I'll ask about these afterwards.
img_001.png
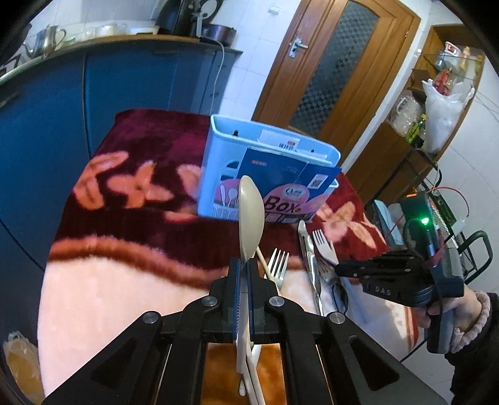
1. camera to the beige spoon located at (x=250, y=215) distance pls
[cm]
~12.0 cm
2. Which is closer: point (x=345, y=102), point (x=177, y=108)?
point (x=177, y=108)
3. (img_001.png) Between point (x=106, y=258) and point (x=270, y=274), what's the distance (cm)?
~18.4 cm
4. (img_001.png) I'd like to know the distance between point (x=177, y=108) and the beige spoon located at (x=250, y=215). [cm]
~100.0 cm
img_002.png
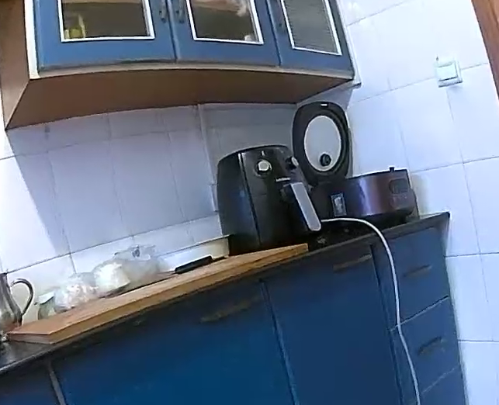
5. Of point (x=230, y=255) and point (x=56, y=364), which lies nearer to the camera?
point (x=56, y=364)
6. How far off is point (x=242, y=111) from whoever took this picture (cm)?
~167.4 cm
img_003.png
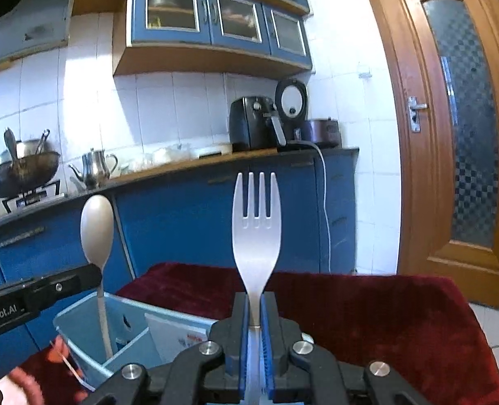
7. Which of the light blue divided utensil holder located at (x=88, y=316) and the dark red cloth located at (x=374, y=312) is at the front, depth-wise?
the light blue divided utensil holder
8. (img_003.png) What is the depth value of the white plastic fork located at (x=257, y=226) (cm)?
~13.9 cm
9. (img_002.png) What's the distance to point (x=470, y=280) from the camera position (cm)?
~140.8 cm
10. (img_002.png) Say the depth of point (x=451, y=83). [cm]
~138.9 cm
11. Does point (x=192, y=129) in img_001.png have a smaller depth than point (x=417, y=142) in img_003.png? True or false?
true
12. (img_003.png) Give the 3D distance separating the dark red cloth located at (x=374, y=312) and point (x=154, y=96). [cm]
~125.4 cm
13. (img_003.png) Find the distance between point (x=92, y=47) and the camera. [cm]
~87.6 cm
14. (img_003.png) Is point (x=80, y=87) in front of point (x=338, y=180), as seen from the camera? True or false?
true
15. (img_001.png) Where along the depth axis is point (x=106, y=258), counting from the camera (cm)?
~16.3 cm
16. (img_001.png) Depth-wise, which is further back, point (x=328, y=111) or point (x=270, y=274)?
point (x=328, y=111)
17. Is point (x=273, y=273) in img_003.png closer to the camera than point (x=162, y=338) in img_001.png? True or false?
false
